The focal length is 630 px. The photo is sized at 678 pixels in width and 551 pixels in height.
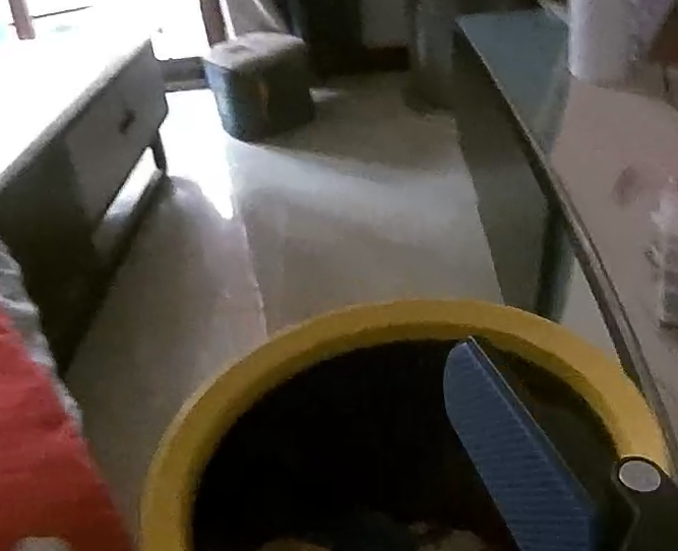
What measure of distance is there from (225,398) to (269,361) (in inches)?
1.50

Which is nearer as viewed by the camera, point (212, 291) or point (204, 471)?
point (204, 471)

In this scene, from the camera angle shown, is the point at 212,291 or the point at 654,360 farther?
the point at 212,291

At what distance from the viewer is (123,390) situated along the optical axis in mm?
1054

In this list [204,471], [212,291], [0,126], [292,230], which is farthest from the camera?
[292,230]

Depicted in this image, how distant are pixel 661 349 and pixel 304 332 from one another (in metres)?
0.290

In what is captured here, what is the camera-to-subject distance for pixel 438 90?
1793 millimetres

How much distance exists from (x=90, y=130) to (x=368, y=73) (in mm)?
1212

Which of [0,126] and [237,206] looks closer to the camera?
[0,126]

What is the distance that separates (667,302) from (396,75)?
1.785m

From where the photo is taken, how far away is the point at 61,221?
3.408 feet

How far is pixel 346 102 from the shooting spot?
1968 mm

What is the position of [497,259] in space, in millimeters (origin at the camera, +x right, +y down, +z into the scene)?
(300, -22, 1154)

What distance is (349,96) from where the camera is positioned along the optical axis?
1998 millimetres

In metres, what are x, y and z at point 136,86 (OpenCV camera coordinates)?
(-0.477, -0.448, 1.384)

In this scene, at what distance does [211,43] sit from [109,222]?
3.959 ft

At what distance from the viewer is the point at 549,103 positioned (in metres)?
0.826

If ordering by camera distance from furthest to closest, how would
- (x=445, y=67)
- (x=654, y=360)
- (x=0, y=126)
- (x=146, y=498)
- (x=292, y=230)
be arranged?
1. (x=445, y=67)
2. (x=292, y=230)
3. (x=0, y=126)
4. (x=654, y=360)
5. (x=146, y=498)

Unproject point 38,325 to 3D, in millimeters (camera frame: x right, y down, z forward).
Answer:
(-244, 48, 471)

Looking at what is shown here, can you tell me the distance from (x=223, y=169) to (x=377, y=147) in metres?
0.433

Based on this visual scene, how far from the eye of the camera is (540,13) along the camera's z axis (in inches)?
44.90

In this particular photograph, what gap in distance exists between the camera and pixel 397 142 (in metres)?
1.708

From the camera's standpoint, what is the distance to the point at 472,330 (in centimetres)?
39.7
